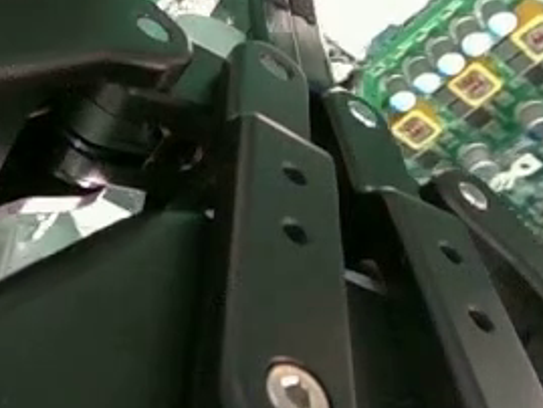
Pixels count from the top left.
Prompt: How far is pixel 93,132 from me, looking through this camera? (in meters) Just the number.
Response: 0.112

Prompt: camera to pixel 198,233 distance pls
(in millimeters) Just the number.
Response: 91

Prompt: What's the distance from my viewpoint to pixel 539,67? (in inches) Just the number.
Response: 8.1

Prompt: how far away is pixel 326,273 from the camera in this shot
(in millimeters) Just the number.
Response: 87

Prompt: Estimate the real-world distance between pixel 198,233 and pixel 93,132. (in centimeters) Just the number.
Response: 3.0

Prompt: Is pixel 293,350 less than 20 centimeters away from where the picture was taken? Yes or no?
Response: yes

